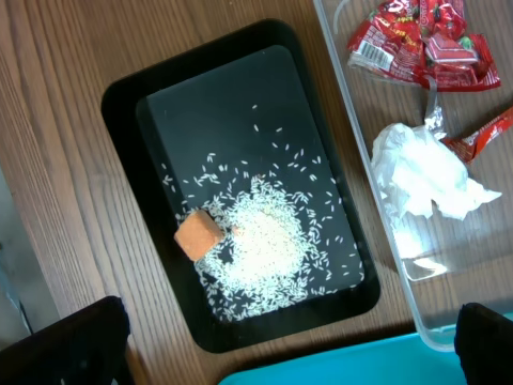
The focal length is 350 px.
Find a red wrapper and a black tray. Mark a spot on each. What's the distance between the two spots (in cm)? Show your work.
Red wrapper: pixel (409, 25), depth ≈ 29.4 cm
Black tray: pixel (161, 151), depth ≈ 34.6 cm
Gap across the image ≈ 25.1 cm
Depth gap = 34.6 − 29.4 = 5.2 cm
Total distance = √(gap across the image² + depth gap²) = √(25.1² + 5.2²) = 25.6 cm
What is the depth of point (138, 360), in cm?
38.6
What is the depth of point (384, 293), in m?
0.350
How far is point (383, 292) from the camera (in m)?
0.350
